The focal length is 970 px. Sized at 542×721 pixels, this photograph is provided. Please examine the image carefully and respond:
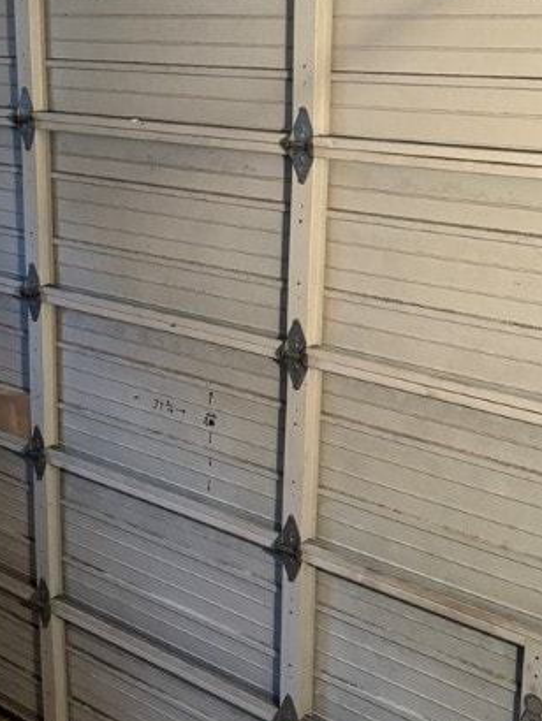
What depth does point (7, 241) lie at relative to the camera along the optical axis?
10.9ft

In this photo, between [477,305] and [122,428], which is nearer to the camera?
[477,305]

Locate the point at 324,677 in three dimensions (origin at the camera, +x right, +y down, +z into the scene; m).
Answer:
(0.16, 0.92, 2.95)

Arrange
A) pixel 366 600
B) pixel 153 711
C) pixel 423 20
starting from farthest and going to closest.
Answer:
1. pixel 153 711
2. pixel 366 600
3. pixel 423 20

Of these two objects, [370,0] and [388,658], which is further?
[388,658]

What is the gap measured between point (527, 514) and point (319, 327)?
724 millimetres

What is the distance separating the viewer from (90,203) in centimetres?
306

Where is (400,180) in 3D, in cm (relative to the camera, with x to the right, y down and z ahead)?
(33, -46, 242)

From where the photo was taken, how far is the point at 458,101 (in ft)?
7.47

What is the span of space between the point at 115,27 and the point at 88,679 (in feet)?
7.41

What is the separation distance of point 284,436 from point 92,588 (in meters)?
1.10

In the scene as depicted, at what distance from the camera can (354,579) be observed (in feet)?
9.01

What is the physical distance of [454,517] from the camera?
2.56 metres

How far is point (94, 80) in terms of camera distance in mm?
2933

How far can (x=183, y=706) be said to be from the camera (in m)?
3.33

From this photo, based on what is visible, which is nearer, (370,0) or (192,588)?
(370,0)

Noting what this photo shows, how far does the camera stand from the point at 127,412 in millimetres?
3174

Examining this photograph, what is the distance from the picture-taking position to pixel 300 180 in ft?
8.35

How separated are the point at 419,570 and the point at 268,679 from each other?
0.70m

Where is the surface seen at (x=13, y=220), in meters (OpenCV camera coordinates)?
(-0.87, -0.47, 3.28)

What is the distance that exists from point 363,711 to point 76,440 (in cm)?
127

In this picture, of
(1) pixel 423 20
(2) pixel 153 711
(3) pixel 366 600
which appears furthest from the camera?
(2) pixel 153 711

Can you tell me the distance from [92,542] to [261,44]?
71.0 inches
